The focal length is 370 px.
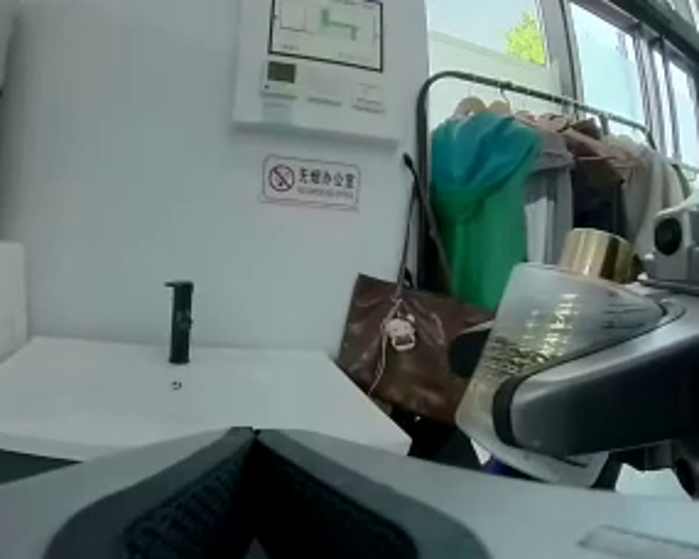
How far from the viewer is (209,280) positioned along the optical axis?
0.804 meters

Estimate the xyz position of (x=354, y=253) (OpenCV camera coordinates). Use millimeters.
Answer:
(13, -64, 939)

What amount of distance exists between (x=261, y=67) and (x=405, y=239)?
0.547 m

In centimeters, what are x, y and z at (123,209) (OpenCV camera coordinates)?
(-49.4, -15.5, 70.5)

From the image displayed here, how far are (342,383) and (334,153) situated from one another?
21.32 inches

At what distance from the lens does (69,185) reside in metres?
0.646

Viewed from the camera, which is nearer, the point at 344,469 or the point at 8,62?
the point at 344,469

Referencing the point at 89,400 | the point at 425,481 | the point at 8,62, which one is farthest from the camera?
the point at 8,62

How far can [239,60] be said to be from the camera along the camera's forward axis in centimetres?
74.1

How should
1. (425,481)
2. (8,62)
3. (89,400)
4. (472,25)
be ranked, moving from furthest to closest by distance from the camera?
(472,25), (8,62), (89,400), (425,481)

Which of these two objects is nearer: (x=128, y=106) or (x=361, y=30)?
(x=128, y=106)

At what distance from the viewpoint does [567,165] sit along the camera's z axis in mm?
805

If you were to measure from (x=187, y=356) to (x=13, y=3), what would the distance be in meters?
0.911

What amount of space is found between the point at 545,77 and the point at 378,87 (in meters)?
1.203

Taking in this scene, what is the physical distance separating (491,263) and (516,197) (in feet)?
0.541

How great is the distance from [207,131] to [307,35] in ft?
1.131

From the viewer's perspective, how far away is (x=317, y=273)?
90.7cm

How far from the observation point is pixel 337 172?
90.0 centimetres

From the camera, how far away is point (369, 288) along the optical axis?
0.925m

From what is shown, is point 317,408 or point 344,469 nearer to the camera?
point 344,469

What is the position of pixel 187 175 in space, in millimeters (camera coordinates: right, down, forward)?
(-358, -238, 756)

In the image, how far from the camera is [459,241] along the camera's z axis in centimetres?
97.8

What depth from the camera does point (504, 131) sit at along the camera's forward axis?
2.894 ft
